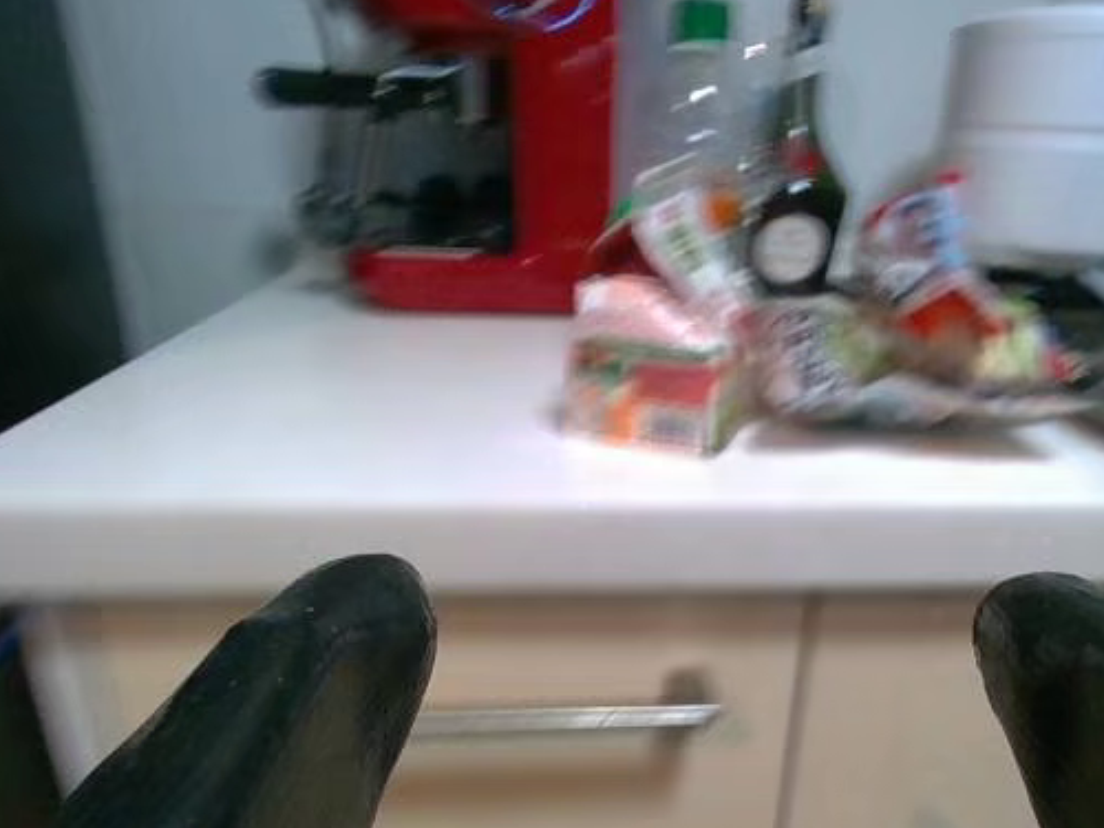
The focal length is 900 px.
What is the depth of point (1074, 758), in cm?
8.2
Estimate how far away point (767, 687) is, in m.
0.365
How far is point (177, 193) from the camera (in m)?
0.797
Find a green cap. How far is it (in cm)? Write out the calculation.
Position in the image: (698, 16)
Edges: (674, 19), (729, 19)
Apparent span = 729 - 674 = 55 px
Physical span ≈ 2.5 cm
Distance from the camera = focal length · physical span / apparent span = 900 · 2.5 / 55 = 40.9 cm
